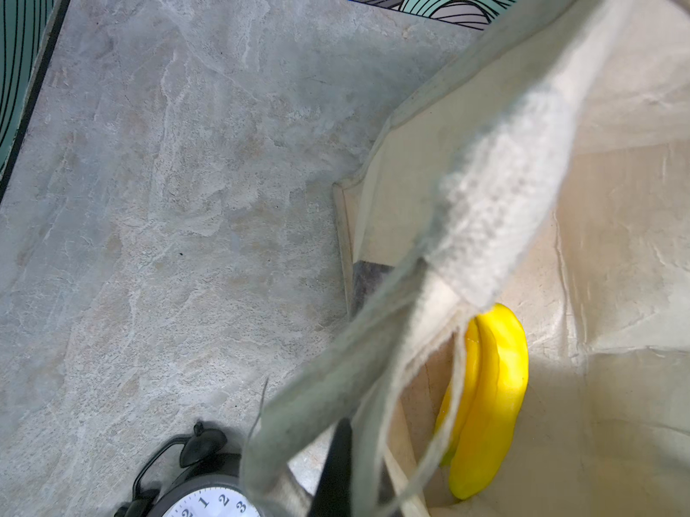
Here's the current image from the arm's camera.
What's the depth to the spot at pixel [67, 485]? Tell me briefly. About 23.6 cm.
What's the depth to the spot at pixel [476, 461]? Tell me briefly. About 24.6 cm.
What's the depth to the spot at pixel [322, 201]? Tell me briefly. About 33.6 cm.
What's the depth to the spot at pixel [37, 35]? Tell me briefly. About 36.4 cm.
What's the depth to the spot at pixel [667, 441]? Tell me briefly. About 21.1 cm.
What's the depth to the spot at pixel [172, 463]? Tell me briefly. About 25.0 cm.
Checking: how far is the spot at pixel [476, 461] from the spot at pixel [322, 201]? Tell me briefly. Roughly 28.1 cm in a straight line.
